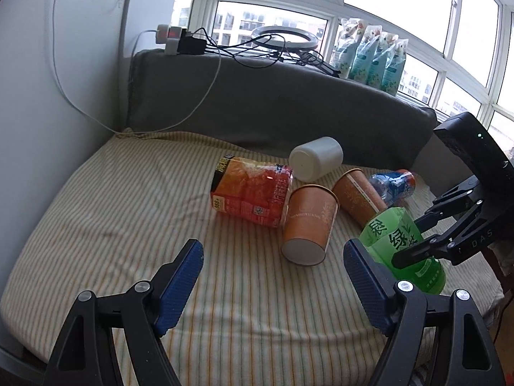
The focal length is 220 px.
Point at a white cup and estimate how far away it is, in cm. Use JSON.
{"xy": [318, 157], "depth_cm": 37.1}
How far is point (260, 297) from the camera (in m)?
0.205
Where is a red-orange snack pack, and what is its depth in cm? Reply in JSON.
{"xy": [251, 189], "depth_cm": 25.6}
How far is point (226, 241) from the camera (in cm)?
26.0
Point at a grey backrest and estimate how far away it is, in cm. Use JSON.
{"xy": [278, 107], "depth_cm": 47.2}
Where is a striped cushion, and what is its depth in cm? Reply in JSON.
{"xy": [264, 325], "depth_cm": 17.8}
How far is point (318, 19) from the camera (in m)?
0.970
